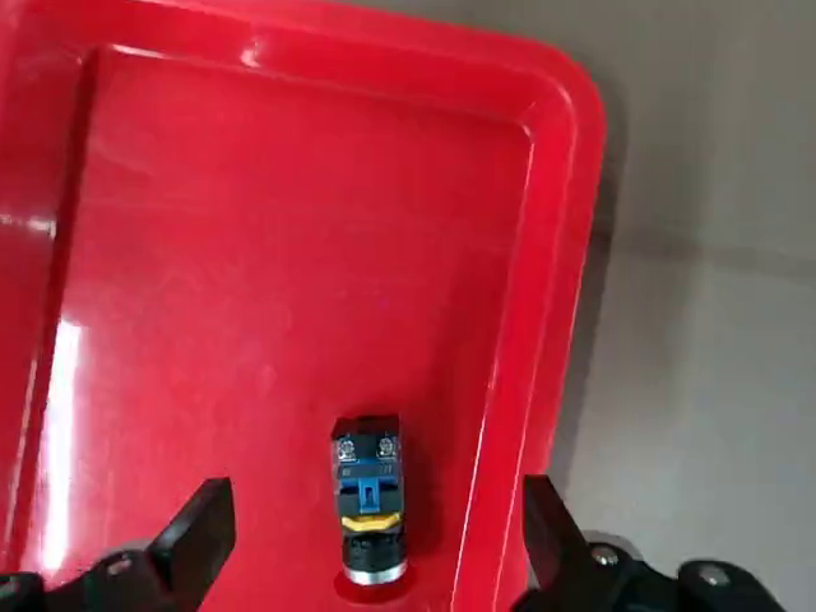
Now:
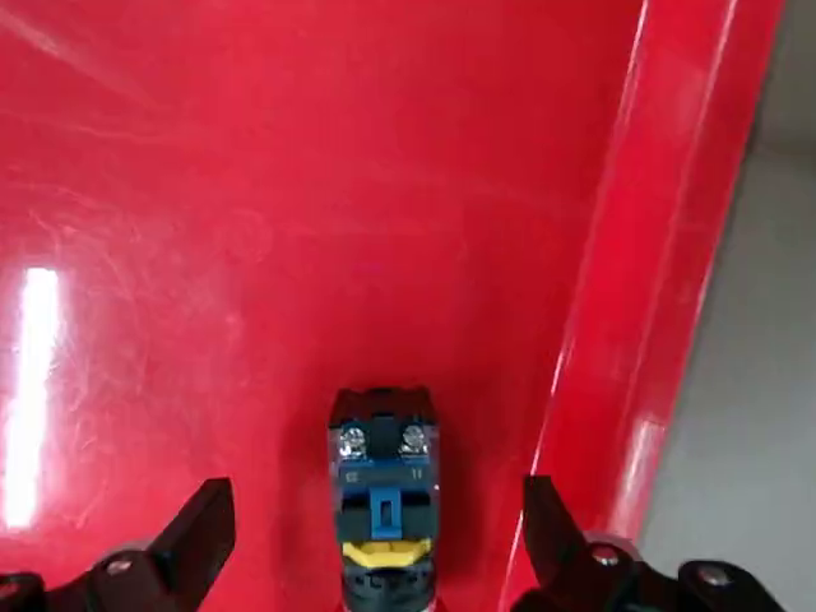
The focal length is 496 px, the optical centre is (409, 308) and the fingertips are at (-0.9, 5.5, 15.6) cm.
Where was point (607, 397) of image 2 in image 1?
[518, 405]
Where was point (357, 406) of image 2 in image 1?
[349, 427]
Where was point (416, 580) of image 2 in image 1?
[392, 544]
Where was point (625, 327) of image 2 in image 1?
[527, 341]
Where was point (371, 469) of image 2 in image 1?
[359, 467]
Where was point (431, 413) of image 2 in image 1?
[397, 429]
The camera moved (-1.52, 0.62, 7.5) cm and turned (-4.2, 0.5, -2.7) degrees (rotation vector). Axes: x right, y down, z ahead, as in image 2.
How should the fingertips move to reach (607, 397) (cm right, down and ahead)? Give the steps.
In image 1: (518, 405)
Lens distortion: small
Corrected for the turn = (518, 405) rotated by (4.2, -0.5, 2.7) degrees = (508, 372)
Parallax in x = 508 − 607 = -99 px
Pixels from centre = 508 − 409 = 99 px
Depth = (focal length × move right − pixels from centre × move ahead) / parallax = (496 × (-1.52) − 99 × 7.5) / (-99) = (-753.92 − 742.5) / (-99) = -1496.42 / (-99) = 15.1 cm
Right of the camera = (x − centre x) × depth / focal length = (607 − 409) × 15.1 / 496 = 6.0 cm
Down from the camera = (y − centre y) × depth / focal length = (397 − 308) × 15.1 / 496 = 2.7 cm
Offset = (right, down, depth) − fingertips = (6.0, 2.7, 15.1) − (-0.9, 5.5, 15.6) = (6.9, -2.8, -0.5) cm
Would the fingertips close on that exact spot? no
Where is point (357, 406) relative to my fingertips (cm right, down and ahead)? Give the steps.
In image 1: (349, 427)
Lens distortion: small, but there's too little parallax to triangulate reliably
Depth by eye ≈ 14.3 cm
Right of the camera = (x − centre x) × depth / focal length = (357 − 409) × 14.3 / 496 = -1.5 cm
Down from the camera = (y − centre y) × depth / focal length = (406 − 308) × 14.3 / 496 = 2.8 cm
Offset = (right, down, depth) − fingertips = (-1.5, 2.8, 14.3) − (-0.9, 5.5, 15.6) = (-0.6, -2.7, -1.3) cm
Would the fingertips close on that exact spot? no
